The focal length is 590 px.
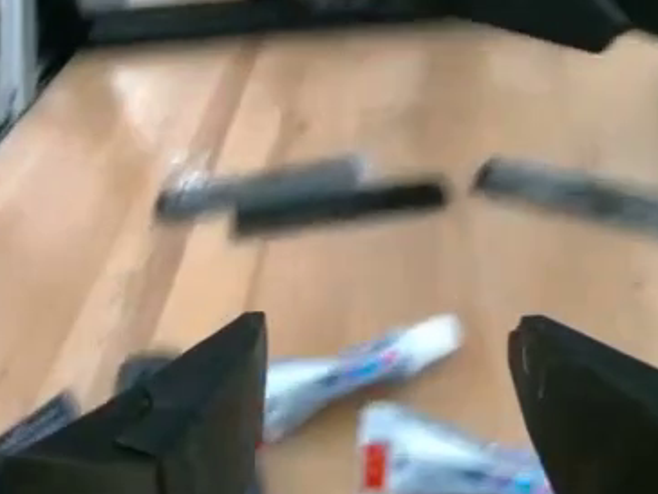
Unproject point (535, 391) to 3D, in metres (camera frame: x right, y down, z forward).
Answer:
(0.034, 0.023, 0.096)

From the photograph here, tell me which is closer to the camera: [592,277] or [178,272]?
[592,277]

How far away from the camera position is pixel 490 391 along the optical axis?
0.800 ft

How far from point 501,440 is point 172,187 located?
24.6 centimetres

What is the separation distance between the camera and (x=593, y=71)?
1.363 ft

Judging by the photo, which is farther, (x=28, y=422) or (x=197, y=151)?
(x=197, y=151)

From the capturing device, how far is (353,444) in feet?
0.769

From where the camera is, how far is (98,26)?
0.537 meters

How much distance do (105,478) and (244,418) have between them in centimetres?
4.1

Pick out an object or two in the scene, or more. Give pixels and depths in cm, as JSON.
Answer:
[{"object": "white tubes", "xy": [364, 366], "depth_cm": 23.2}]

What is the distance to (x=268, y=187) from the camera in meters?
0.357

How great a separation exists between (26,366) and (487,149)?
0.282 meters

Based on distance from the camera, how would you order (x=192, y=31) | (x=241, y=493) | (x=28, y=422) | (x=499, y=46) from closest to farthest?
1. (x=241, y=493)
2. (x=28, y=422)
3. (x=499, y=46)
4. (x=192, y=31)

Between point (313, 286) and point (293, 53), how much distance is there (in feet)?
0.872

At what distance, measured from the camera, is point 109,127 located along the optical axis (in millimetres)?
435

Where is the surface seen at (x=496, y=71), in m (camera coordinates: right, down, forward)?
(0.124, -0.130, 0.431)

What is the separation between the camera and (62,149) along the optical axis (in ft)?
1.376

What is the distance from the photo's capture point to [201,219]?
0.344 meters
